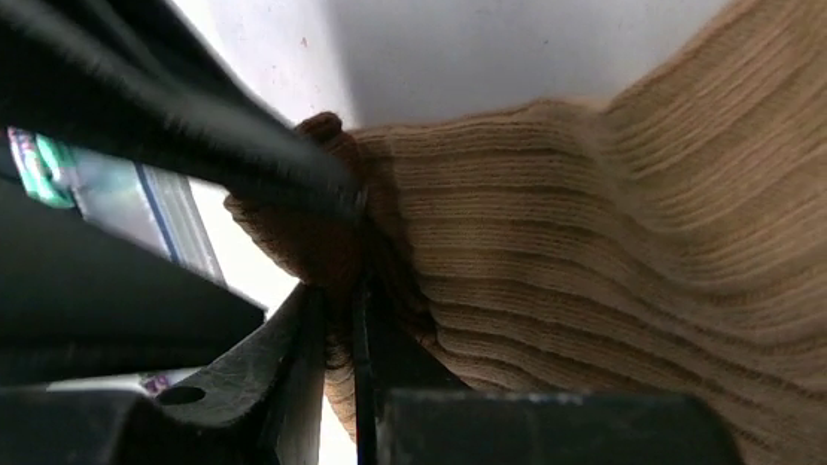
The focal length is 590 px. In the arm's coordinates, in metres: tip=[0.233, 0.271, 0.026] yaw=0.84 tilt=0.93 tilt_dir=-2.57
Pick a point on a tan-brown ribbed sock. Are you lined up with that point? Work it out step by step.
Tan-brown ribbed sock: pixel (634, 245)
Spot straight below the gripper: (390, 258)
Error right in the image ≈ 0.062 m
Error up in the image ≈ 0.051 m
Image right, in the arm's axes = (cos(yaw), sin(yaw)) = (cos(0.84), sin(0.84)) = (0.667, 0.745)
Image up, in the arm's axes = (-sin(yaw), cos(yaw)) = (-0.745, 0.667)
Move = error right * image right + error up * image up = 0.062 * (0.667, 0.745) + 0.051 * (-0.745, 0.667) = (0.003, 0.080) m
Goal = tip + move = (0.233, 0.271) + (0.003, 0.080) = (0.236, 0.351) m
Length of the move = sqrt(0.003^2 + 0.080^2) = 0.080 m
Lined up (within 0.02 m)? 0.080 >= 0.02, so no
